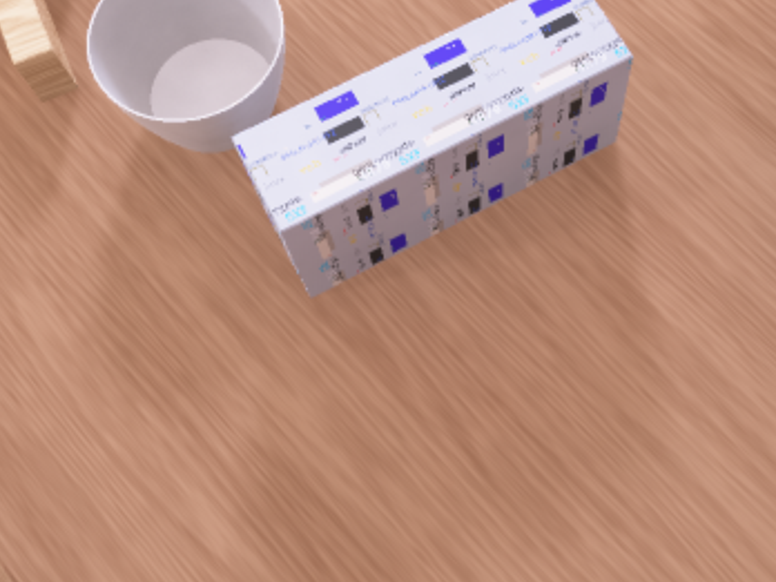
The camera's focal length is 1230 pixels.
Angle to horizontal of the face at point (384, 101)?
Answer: Roughly 0 deg
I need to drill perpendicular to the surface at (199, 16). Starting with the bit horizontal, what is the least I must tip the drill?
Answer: Roughly 15 deg
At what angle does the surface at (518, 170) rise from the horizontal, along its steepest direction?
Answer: Roughly 90 deg
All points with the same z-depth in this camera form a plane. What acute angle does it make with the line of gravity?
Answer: Roughly 71 deg
